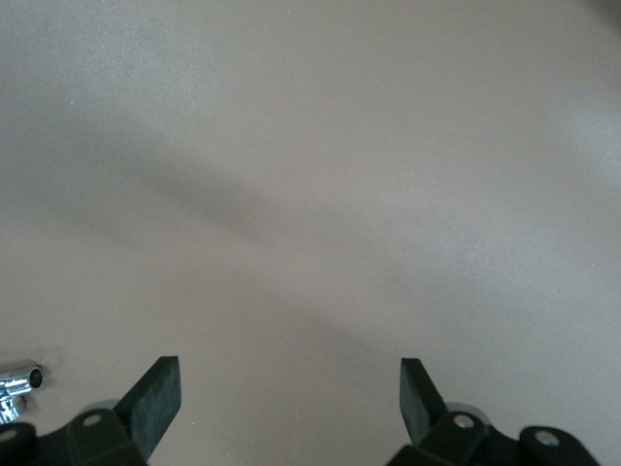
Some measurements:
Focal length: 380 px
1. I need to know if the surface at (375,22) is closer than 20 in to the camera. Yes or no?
Yes.
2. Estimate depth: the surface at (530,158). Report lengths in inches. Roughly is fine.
Roughly 11 in.
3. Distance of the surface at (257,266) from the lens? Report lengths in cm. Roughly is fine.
Roughly 29 cm.
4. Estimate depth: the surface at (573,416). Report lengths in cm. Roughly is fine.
That's 35 cm.
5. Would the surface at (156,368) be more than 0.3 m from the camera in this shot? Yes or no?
No.
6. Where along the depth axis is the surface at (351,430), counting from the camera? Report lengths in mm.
I'd say 331 mm.
